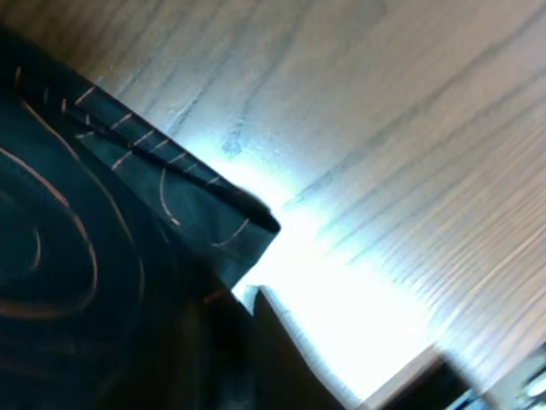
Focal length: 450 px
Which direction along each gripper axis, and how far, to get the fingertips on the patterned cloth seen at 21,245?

7.3 cm to the left, 2.5 cm down, 6.2 cm forward

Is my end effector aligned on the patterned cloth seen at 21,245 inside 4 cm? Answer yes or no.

no

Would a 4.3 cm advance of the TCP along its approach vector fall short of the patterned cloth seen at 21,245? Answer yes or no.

yes

